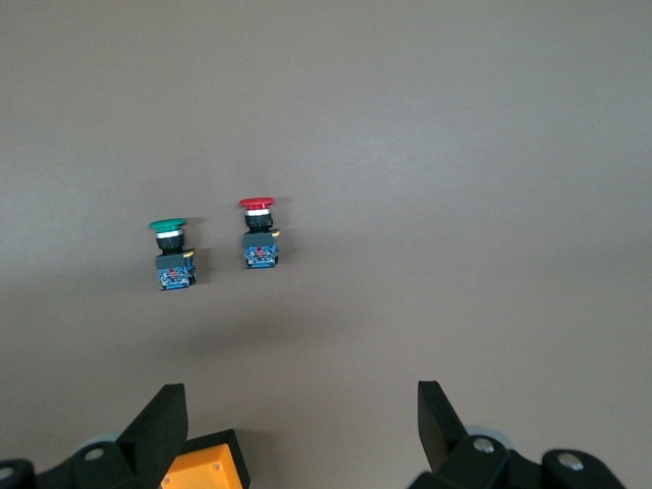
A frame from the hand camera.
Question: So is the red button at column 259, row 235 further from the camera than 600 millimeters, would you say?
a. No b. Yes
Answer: a

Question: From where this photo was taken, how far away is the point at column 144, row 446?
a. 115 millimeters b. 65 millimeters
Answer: a

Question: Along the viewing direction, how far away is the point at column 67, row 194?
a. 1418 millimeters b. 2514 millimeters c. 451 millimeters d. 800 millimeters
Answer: c

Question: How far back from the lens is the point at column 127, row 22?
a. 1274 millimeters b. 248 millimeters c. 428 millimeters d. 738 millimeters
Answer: c

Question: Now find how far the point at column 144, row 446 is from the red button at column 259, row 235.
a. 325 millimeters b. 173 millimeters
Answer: a

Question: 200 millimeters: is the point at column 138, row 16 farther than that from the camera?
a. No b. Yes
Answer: b

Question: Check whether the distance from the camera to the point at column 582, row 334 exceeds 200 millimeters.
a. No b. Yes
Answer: b

